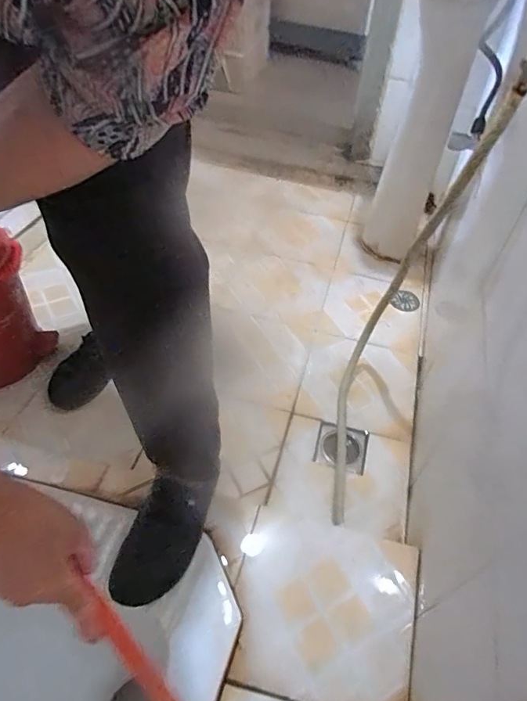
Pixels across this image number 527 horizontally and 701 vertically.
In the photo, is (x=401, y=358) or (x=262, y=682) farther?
(x=401, y=358)

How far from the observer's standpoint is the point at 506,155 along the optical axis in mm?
804

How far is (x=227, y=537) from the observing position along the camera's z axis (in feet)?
2.219

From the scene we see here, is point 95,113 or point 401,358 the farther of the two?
point 401,358

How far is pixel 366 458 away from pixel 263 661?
428mm

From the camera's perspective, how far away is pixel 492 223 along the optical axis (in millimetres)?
878

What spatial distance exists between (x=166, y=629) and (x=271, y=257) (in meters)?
0.929

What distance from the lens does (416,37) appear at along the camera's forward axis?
112.8cm

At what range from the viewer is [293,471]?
84.3 centimetres

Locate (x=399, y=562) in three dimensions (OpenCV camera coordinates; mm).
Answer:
(213, 331, 664)

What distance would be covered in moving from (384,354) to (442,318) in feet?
0.569

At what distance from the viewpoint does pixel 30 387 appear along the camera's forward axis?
88.2 centimetres

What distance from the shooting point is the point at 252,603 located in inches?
23.84

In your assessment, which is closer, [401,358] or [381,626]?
[381,626]

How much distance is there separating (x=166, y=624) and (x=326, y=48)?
1.876 meters

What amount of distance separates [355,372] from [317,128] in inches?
38.82

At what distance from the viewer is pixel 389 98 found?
1286 millimetres

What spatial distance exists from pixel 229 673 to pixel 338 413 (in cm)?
52.3

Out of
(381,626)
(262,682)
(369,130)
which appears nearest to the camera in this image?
(262,682)

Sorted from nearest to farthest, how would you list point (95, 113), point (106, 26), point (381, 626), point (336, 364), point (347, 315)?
point (106, 26) → point (95, 113) → point (381, 626) → point (336, 364) → point (347, 315)

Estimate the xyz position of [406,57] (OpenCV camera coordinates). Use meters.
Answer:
(0.368, -0.745, 1.179)

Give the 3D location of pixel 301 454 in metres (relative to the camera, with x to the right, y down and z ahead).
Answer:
(0.077, 0.209, 0.870)

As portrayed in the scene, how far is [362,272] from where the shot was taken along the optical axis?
122.8 cm
